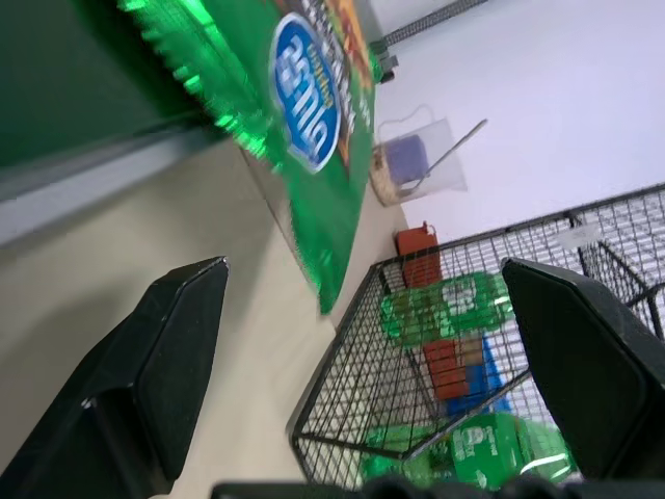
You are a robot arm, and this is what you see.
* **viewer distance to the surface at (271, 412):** 22.2 cm.
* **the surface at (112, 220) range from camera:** 13.9 cm.
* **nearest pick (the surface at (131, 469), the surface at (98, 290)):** The surface at (131, 469).
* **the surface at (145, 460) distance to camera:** 6.7 cm.
